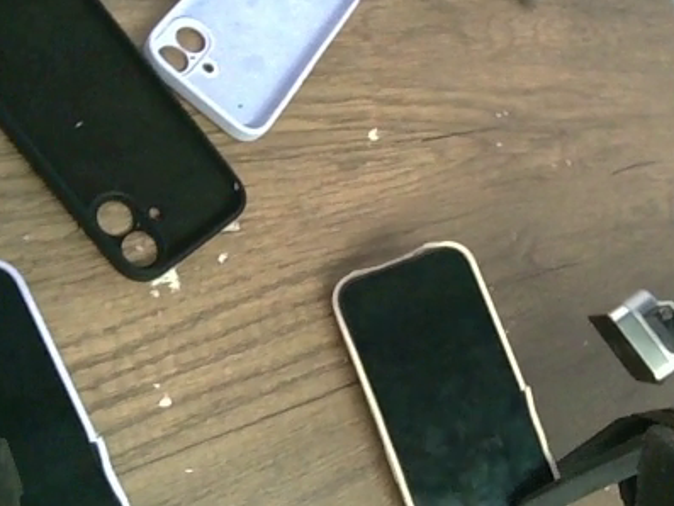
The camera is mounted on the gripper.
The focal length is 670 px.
Facing the same way as the lens, would the black case at pixel (89, 118) be off to your left or right?
Left
To slide the black case at pixel (89, 118) to the nearest side edge of the photo, which way should it move, left or right?
Left
